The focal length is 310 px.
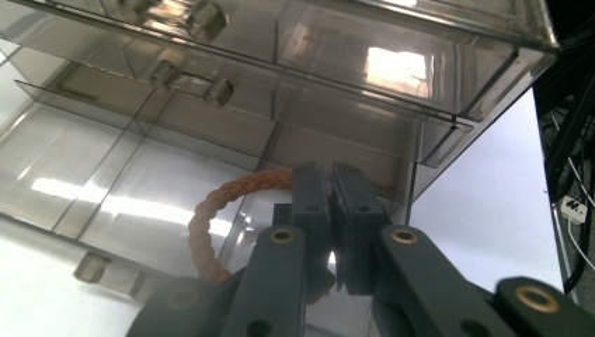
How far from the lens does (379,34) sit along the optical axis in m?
0.094

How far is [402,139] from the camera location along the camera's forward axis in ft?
0.425

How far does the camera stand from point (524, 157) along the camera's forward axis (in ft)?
0.633

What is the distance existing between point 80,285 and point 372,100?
150 millimetres

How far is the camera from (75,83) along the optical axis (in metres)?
0.182

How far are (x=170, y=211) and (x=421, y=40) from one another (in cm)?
13.5

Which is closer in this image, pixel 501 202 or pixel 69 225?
pixel 69 225

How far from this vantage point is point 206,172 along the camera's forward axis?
0.553 ft

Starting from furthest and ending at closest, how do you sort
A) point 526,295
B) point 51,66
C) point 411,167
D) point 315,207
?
point 51,66 > point 411,167 > point 315,207 > point 526,295

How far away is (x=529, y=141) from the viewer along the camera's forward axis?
20.0cm

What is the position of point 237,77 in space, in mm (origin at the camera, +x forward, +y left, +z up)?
(127, 25, 38)

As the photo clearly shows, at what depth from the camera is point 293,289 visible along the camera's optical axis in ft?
0.180

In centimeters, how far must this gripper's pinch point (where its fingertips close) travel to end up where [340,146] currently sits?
7.5

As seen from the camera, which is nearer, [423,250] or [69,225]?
[423,250]

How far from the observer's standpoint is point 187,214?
0.156 metres

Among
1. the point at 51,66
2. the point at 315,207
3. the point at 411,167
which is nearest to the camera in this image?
the point at 315,207

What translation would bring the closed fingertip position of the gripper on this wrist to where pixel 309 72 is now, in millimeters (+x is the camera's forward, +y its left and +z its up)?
(2, 4, 43)

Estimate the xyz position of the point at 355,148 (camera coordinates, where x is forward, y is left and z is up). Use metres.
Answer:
(0.183, -0.035, 0.012)

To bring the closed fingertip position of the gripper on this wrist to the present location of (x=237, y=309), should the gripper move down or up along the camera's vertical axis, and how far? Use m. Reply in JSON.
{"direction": "down", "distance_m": 0.017}

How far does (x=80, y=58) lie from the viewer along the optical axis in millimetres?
147

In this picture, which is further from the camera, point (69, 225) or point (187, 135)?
point (187, 135)

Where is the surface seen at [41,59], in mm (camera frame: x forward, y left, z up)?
(162, 137, 58)

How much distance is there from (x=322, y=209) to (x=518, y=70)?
7.2 cm

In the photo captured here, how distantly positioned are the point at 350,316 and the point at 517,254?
9.8 cm

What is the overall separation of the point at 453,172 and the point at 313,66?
0.120 metres

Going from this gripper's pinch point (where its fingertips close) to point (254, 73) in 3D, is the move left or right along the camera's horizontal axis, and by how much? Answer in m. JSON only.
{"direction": "left", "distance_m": 0.026}

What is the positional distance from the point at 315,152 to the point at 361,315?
88 mm
